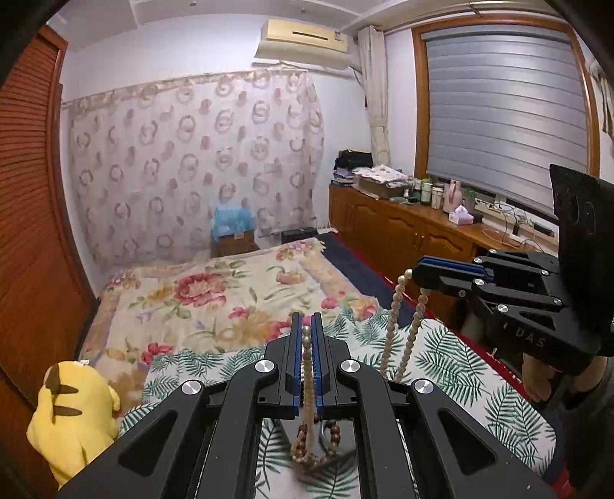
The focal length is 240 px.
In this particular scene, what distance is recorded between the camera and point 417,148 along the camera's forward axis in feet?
5.500

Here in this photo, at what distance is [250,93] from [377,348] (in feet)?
6.685

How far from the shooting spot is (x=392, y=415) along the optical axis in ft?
0.179

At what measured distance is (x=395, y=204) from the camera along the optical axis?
1.605 m

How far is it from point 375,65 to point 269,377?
2458mm

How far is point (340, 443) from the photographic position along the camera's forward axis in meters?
0.257

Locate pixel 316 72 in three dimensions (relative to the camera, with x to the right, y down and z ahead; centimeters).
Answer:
(8.9, -176.4, 169.1)

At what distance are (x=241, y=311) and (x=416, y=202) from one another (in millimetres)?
1529

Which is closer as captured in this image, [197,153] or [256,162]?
[197,153]

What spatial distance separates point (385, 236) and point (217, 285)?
1.262 m

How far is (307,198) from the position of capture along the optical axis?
7.158 feet

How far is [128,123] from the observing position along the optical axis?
3.962 feet

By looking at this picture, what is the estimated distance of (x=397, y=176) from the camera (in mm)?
1672

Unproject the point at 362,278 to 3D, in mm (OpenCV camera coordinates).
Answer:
(281, 89, 1172)

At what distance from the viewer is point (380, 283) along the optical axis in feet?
3.711

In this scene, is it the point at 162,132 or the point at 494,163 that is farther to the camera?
the point at 162,132

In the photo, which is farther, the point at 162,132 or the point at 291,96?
the point at 291,96

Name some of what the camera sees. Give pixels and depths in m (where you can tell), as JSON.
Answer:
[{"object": "pearl necklace", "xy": [391, 326]}, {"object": "leaf-print cloth", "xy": [461, 356], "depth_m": 0.384}, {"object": "yellow plush toy", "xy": [73, 418]}]
